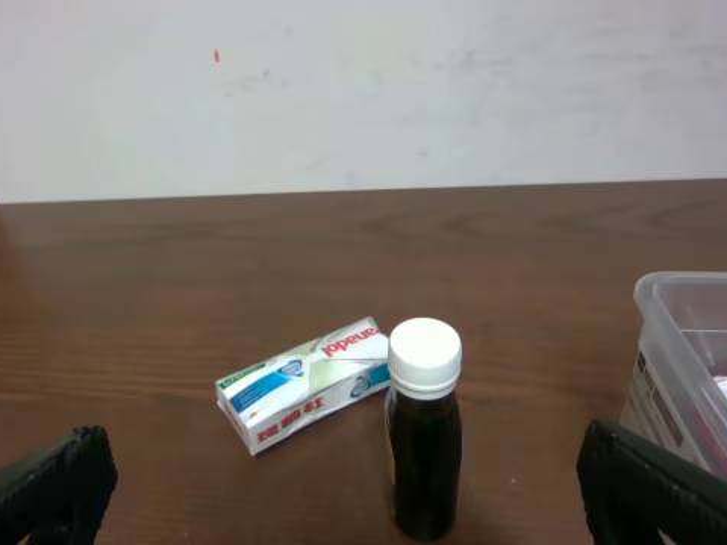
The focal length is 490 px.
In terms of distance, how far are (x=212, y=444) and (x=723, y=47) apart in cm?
61.3

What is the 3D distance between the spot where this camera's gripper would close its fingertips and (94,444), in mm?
43

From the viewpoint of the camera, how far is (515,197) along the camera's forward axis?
0.58 meters

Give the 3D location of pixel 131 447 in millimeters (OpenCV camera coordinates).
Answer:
(-145, 109, 296)

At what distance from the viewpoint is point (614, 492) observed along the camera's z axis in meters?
0.09

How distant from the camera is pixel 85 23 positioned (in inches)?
21.00

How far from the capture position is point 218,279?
1.510ft

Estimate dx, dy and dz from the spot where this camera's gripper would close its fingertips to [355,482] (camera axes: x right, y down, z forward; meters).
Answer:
(0.002, 0.082, 0.176)

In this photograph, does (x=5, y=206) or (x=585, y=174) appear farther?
(x=5, y=206)

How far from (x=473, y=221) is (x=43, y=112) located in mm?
541

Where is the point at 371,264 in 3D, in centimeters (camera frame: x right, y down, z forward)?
(0.7, -0.8, 47.1)

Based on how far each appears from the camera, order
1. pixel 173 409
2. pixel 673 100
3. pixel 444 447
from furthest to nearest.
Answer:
1. pixel 673 100
2. pixel 173 409
3. pixel 444 447

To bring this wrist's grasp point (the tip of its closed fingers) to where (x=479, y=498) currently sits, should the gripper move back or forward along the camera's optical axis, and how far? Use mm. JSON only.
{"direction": "forward", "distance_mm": 165}

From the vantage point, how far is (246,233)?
53.9cm

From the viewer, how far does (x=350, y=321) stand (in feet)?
1.30

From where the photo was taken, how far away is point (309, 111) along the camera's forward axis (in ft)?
1.88

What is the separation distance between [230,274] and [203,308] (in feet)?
0.18

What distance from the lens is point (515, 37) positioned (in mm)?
523

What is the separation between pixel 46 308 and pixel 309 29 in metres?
0.39

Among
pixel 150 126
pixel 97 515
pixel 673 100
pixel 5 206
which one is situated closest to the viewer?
pixel 97 515

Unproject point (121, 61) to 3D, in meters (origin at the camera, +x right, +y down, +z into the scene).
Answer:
(-0.281, -0.246, 0.553)

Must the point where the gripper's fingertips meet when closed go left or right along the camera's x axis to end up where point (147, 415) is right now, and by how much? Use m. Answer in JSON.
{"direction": "left", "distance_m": 0.137}

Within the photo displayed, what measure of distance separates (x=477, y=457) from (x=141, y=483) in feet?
0.63

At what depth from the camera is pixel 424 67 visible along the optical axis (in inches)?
21.38

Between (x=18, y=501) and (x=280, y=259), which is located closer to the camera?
(x=18, y=501)

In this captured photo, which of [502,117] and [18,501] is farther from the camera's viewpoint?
[502,117]

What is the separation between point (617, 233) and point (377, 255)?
236 mm
